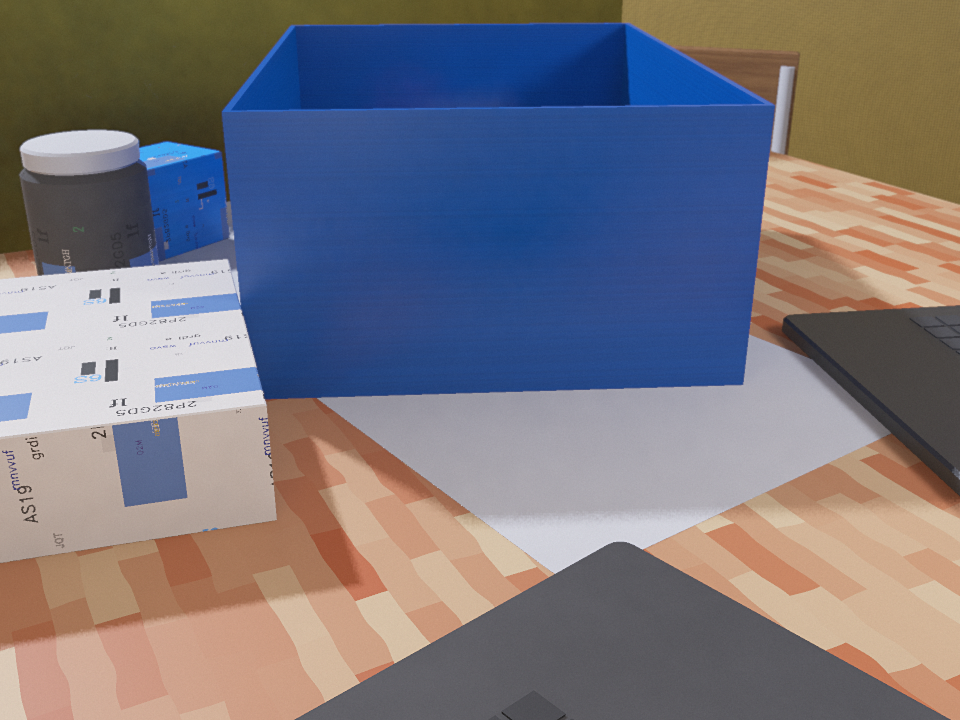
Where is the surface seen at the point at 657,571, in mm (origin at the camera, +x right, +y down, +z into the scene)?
(76, 90, 450)

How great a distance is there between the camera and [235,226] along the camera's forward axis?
58.5 centimetres

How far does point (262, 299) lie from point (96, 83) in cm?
70.4

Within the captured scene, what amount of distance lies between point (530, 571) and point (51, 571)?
21.4 cm

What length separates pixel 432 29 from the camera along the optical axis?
930 millimetres

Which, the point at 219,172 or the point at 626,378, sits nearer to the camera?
the point at 626,378

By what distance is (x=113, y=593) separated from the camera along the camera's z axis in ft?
1.494

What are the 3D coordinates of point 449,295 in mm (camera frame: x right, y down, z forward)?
(-18, -37, 611)

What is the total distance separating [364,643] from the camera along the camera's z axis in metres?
0.425

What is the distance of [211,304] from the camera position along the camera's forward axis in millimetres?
599

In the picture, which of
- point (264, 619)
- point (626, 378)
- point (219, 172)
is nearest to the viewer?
point (264, 619)

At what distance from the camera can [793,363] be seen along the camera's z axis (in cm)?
67.8

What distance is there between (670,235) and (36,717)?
0.404 m

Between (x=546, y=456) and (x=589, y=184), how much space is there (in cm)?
15.4

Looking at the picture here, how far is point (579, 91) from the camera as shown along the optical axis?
0.962 m

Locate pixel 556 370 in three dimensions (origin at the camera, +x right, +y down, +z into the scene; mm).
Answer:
(46, 6, 635)

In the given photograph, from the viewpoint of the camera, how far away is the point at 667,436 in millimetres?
587

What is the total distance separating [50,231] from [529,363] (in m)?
0.347

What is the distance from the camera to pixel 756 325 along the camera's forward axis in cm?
73.8

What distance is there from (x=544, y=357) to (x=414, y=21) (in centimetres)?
82.2

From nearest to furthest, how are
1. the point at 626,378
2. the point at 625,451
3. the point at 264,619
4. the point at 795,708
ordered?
the point at 795,708 < the point at 264,619 < the point at 625,451 < the point at 626,378

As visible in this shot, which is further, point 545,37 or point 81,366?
point 545,37
